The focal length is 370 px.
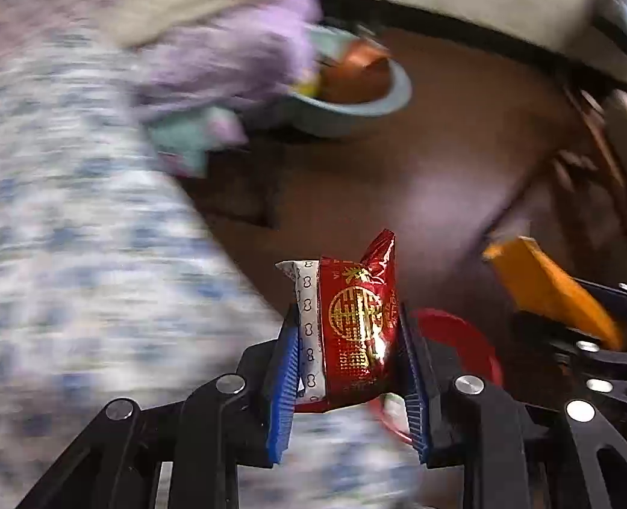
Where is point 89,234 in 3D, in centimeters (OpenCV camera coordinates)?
(-12.9, -0.9, 18.4)

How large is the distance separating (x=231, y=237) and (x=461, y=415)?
0.733 metres

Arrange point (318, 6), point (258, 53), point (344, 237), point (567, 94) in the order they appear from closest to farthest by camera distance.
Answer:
1. point (258, 53)
2. point (344, 237)
3. point (318, 6)
4. point (567, 94)

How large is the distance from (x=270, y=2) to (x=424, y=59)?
0.969m

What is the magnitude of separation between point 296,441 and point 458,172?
0.946m

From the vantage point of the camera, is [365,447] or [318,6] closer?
[365,447]

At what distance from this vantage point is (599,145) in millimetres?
443

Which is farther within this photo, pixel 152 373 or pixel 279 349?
pixel 152 373

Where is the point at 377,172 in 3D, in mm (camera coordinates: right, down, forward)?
(161, -205, 907)

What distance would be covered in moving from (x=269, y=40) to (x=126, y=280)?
13.90 inches

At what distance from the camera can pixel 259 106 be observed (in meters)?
0.513

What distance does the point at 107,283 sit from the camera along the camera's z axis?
0.567 feet

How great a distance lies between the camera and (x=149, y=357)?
0.159 metres

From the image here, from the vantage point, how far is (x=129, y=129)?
232 millimetres

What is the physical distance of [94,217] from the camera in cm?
18.9

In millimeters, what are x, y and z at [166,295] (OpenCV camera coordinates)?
(-74, 21, 176)

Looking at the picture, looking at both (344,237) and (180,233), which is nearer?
(180,233)

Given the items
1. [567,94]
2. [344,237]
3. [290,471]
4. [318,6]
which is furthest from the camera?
[567,94]

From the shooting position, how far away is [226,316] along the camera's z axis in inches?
6.95

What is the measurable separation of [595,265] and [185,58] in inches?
26.60

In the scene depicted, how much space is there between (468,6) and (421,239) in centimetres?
108.3

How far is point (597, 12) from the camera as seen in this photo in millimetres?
937

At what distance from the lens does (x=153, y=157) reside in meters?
0.232
